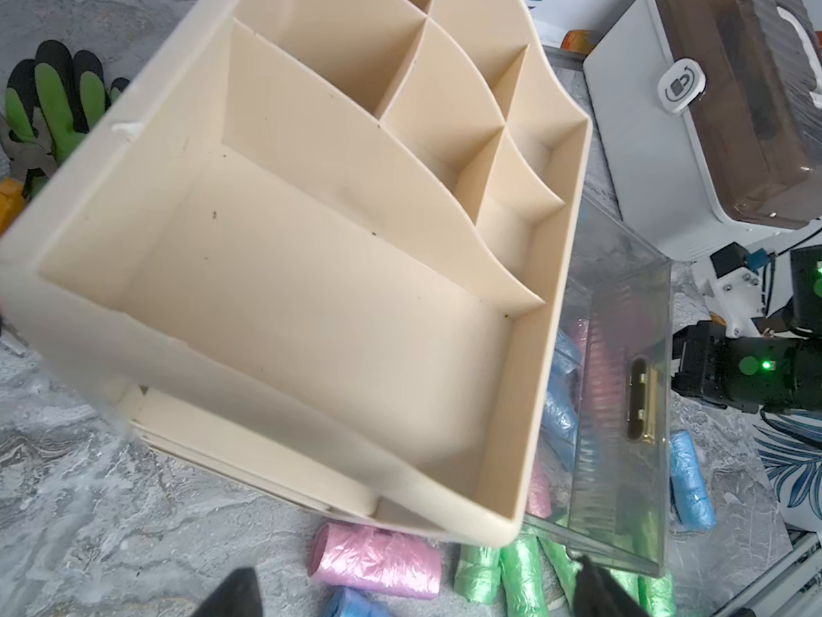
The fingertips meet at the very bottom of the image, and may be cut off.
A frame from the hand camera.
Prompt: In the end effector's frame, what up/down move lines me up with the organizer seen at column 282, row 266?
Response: 3.2 cm up

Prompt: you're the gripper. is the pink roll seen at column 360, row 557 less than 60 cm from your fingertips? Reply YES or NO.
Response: YES

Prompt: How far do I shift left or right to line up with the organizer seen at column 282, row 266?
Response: 5.1 cm left

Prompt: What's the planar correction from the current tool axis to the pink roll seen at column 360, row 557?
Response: 4.7 cm left and 21.6 cm down

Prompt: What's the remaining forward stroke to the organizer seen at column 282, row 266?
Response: 9.9 cm

